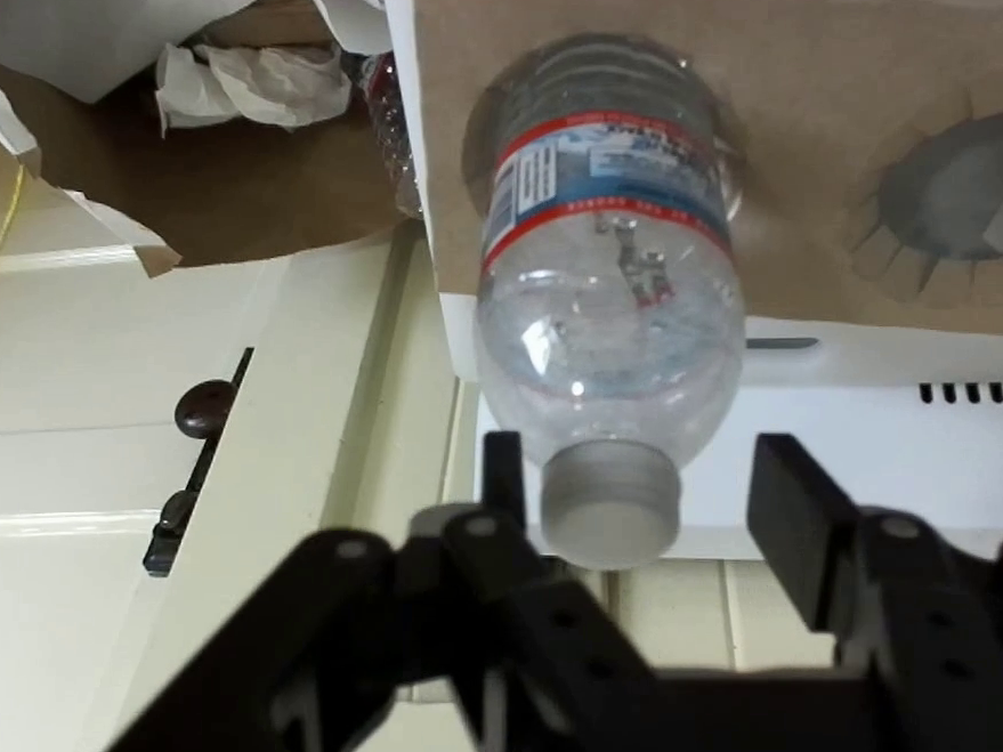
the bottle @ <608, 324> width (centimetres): 5.8
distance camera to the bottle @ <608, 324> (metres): 0.171
